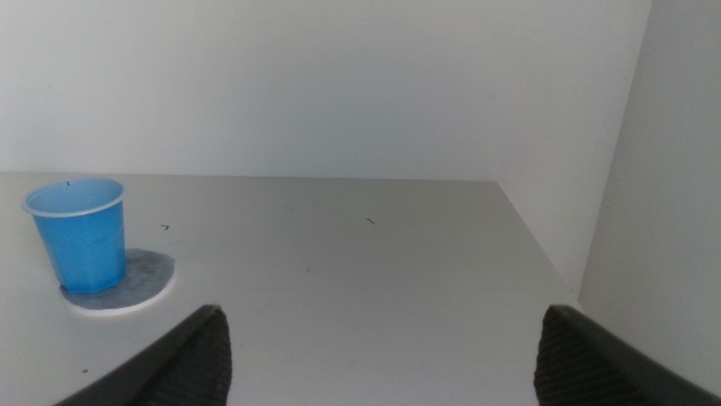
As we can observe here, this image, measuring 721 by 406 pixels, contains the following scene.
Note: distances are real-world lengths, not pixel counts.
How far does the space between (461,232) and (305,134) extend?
235 mm

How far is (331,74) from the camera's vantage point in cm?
60.9

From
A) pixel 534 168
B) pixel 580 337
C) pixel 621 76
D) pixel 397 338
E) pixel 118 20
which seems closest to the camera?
pixel 580 337

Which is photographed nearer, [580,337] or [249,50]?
[580,337]

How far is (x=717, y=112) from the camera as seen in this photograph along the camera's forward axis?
0.475 meters

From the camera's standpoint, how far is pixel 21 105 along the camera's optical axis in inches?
24.40

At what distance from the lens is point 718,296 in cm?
47.1

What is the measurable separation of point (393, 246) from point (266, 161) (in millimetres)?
236

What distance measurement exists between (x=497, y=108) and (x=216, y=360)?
1.896 ft

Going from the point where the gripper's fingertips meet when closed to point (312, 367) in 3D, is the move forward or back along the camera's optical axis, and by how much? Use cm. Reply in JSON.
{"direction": "forward", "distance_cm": 23.7}

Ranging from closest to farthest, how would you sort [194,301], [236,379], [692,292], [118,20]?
[236,379] < [194,301] < [692,292] < [118,20]

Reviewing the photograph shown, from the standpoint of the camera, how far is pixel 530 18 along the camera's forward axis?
58.3 cm

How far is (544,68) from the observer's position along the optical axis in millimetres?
609

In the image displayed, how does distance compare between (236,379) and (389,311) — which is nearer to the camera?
(236,379)

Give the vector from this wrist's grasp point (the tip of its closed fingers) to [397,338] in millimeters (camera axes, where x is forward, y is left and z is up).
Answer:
(268, -21, -72)

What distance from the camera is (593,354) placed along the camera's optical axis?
0.304 feet

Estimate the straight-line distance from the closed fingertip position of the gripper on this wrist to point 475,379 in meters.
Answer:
0.262

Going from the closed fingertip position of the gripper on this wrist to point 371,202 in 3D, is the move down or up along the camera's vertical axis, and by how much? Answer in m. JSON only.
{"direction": "up", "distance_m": 0.031}

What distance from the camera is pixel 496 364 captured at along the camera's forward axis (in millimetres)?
367

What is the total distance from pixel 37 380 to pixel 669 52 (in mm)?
645

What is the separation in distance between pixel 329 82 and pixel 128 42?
0.233 metres

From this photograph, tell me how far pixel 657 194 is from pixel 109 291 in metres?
0.559

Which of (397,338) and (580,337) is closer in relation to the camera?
(580,337)

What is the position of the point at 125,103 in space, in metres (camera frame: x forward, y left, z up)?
(0.620, 0.285, 0.119)

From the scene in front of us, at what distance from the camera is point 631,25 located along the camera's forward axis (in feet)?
1.929

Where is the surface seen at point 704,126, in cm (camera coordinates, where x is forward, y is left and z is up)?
(49.2, -33.1, 7.2)

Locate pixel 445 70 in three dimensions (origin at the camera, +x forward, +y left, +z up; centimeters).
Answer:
(60.8, -10.1, 15.6)
